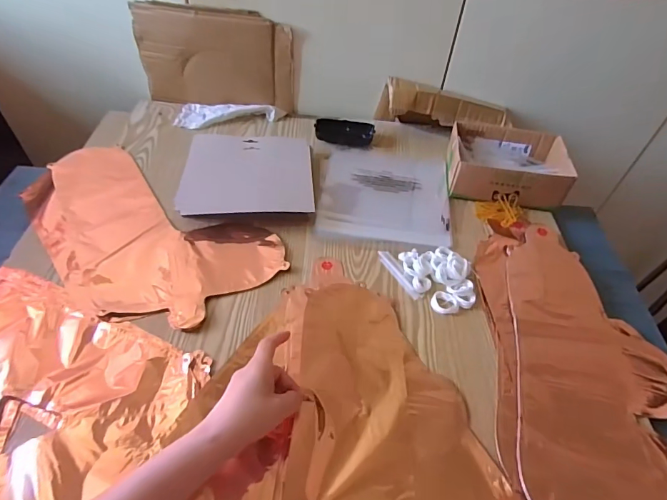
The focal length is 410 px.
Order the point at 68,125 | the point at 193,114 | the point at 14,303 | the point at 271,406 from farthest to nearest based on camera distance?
the point at 68,125 > the point at 193,114 > the point at 14,303 > the point at 271,406

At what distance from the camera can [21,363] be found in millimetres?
462

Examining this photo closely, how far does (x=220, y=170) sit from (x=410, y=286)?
13.92 inches

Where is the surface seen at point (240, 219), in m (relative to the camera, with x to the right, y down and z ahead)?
(-0.143, -0.047, 0.631)

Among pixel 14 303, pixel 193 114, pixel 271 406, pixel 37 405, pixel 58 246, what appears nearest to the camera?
pixel 271 406

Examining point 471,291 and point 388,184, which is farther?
point 388,184

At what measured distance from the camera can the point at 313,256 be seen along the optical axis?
23.35 inches

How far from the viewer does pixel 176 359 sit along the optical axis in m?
0.473

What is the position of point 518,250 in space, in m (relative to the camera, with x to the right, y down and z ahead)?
(0.274, 0.001, 0.608)

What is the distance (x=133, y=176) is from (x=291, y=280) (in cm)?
35.1

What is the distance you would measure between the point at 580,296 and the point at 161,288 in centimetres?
56.2

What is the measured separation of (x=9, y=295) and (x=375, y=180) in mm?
541

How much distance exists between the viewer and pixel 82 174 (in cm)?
68.8

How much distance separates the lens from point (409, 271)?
1.886 ft

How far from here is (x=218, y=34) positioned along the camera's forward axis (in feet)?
2.386

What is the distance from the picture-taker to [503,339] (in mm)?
520

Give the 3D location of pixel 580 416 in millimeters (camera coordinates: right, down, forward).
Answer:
(277, 187, 461)

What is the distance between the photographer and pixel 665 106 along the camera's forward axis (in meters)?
0.809

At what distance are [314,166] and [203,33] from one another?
30.5cm

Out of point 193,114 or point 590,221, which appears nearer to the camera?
point 590,221

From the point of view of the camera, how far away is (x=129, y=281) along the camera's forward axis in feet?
1.775

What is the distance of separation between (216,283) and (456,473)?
1.177ft

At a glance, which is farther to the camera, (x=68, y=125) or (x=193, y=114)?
(x=68, y=125)
